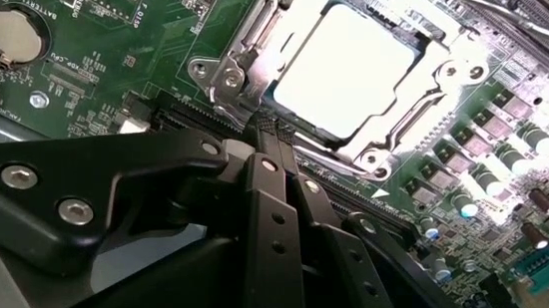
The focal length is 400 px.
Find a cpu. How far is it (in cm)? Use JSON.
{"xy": [356, 68], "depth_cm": 14.8}
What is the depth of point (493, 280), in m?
0.214
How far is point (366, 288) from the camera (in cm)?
8.4
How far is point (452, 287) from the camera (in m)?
0.223
